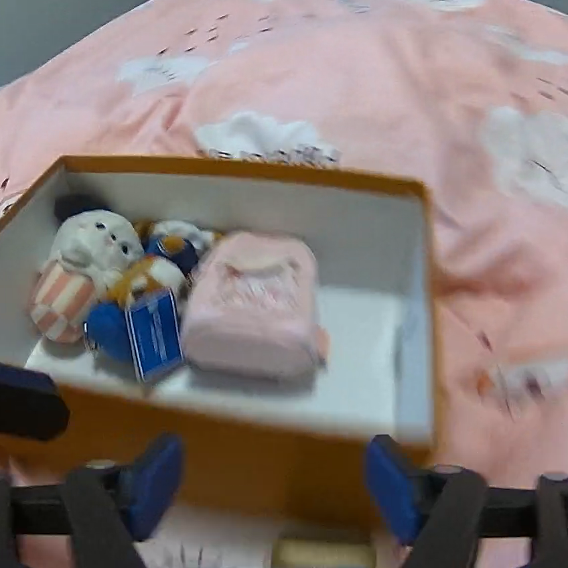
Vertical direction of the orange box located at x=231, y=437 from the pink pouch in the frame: down
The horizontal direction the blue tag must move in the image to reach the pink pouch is right.
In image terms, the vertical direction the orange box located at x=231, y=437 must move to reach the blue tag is up.
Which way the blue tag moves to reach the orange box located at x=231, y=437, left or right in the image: right.
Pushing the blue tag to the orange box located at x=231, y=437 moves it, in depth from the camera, closer
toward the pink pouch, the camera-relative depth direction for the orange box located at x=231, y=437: farther
